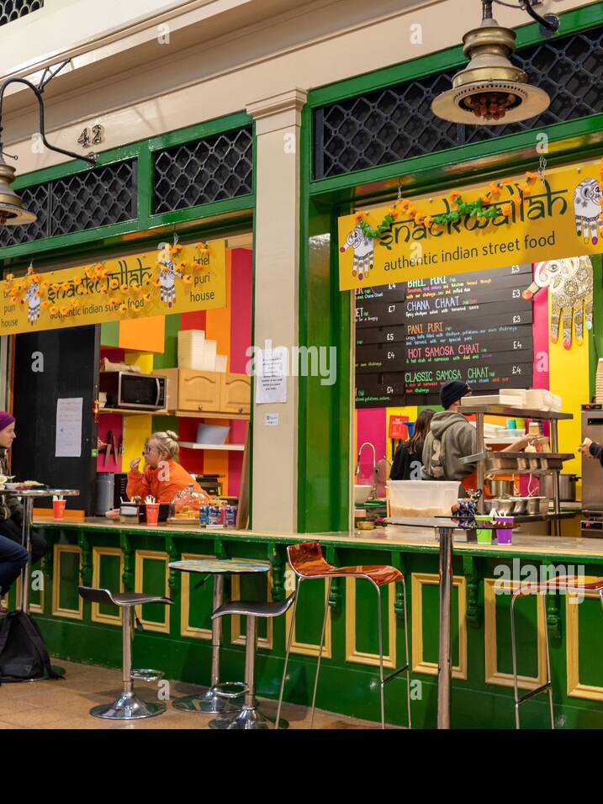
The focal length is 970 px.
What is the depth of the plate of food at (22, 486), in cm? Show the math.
Endpoints: (0, 485), (46, 486)
True size ≈ 30.0 cm
Size in the image = √((46 − 0)² + (486 − 485)²) = 46 px
Depth = focal length × true size / size in the image = 970 × 30.0 / 46 = 632.6 cm
